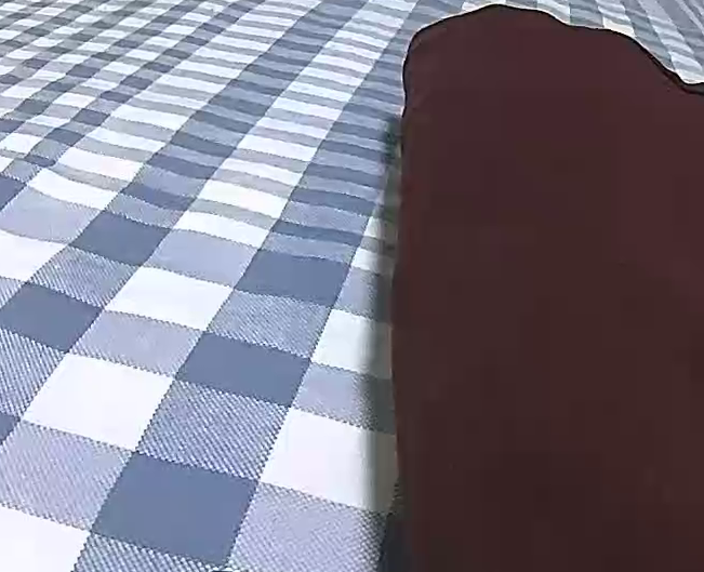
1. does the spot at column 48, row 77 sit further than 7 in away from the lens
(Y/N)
Y.
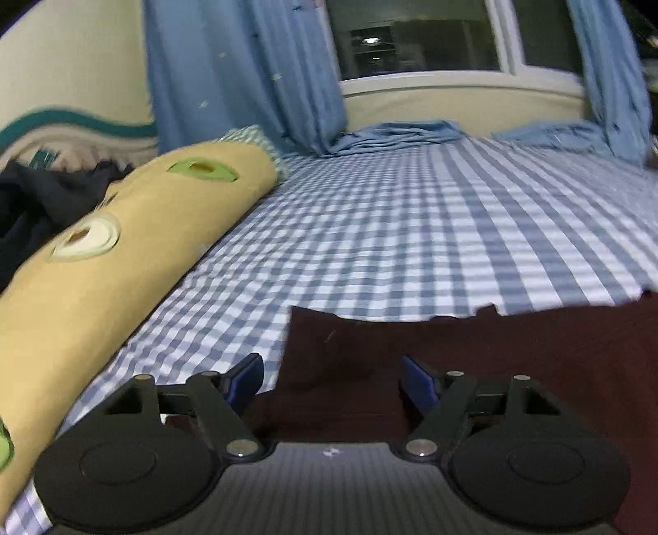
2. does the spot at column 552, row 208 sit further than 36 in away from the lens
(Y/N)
N.
